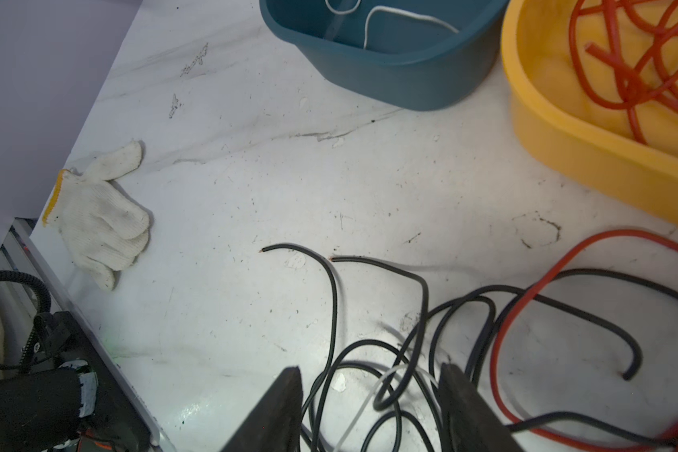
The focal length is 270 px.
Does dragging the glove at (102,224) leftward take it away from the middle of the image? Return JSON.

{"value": "yes"}

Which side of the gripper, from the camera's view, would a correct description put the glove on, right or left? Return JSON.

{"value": "left"}

